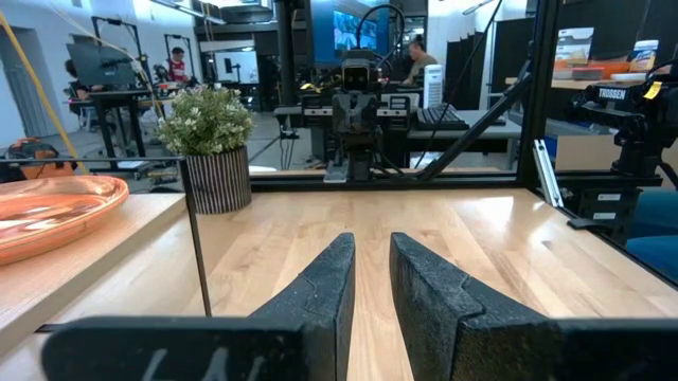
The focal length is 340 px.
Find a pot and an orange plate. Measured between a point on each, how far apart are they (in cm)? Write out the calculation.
Pot: at (217, 181), depth ≈ 64.9 cm
Orange plate: at (48, 212), depth ≈ 26.2 cm
Offset in the image plane ≈ 3.8 cm
Depth offset = 64.9 - 26.2 = 38.7 cm
Straight-line distance = sqrt(offset in the image plane^2 + depth offset^2) = sqrt(3.8^2 + 38.7^2) = 38.9 cm
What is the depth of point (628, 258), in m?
0.464
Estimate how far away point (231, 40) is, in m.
4.422
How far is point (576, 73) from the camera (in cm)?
211.3
